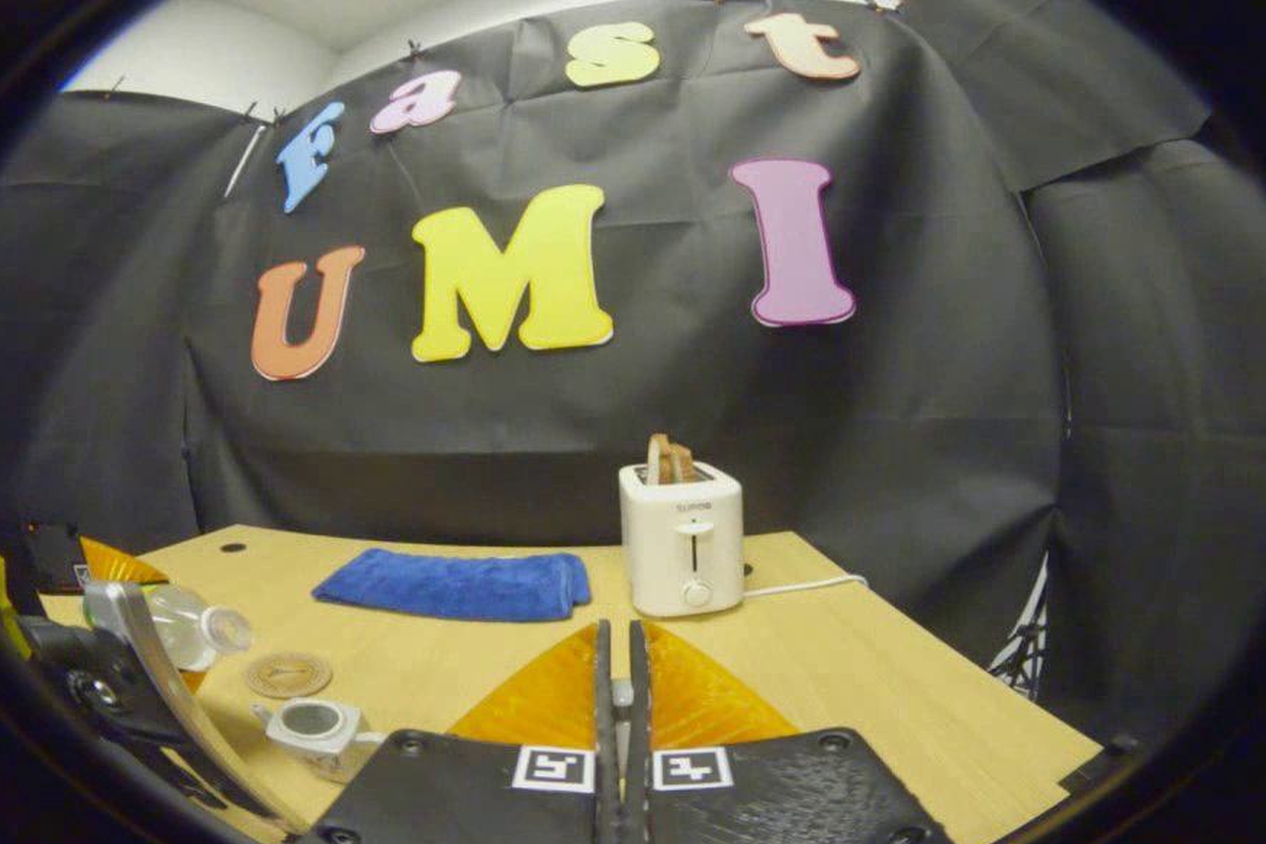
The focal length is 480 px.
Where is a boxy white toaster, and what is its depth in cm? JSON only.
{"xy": [682, 516], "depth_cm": 49.1}
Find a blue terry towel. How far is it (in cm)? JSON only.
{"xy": [463, 589], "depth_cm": 58.8}
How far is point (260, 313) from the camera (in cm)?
84.5
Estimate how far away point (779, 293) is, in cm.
64.5
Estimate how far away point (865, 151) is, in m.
0.570
